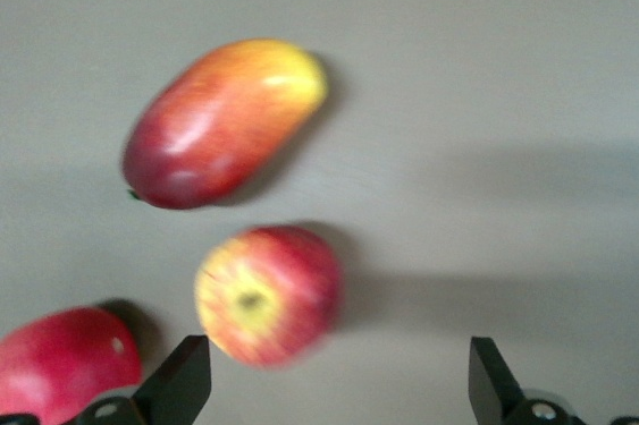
Side to side, the width of the red-and-yellow apple at column 268, row 290 is about 71 mm.
